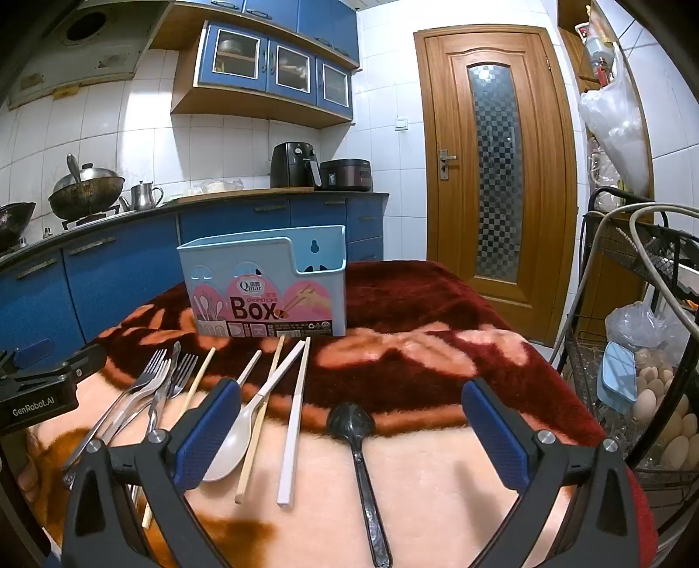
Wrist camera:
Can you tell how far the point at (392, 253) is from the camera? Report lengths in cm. Around 168.0cm.
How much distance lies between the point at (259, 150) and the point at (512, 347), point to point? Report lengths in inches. About 62.8in, straight-line.
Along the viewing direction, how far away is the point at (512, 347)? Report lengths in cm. Depth: 22.8cm.
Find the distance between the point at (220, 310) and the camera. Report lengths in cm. Estimated at 27.4cm.
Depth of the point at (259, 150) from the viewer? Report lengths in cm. Somewhere near 132.0cm.
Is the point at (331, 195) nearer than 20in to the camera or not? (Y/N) N
